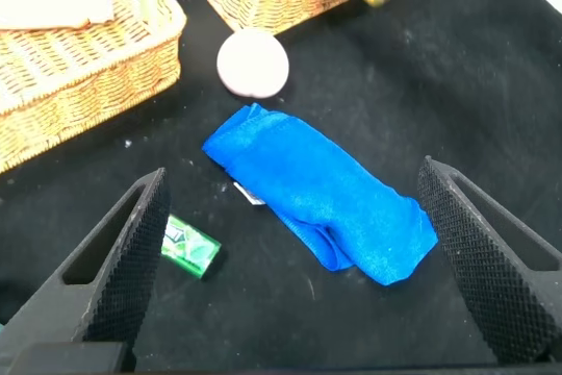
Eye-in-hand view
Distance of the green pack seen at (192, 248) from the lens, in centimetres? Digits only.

25.6

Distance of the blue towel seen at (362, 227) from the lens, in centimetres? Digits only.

26.0

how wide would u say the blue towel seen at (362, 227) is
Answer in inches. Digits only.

3.2

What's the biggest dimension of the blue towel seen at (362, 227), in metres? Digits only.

0.198

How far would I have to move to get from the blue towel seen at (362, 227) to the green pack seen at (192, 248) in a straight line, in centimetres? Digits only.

13.2

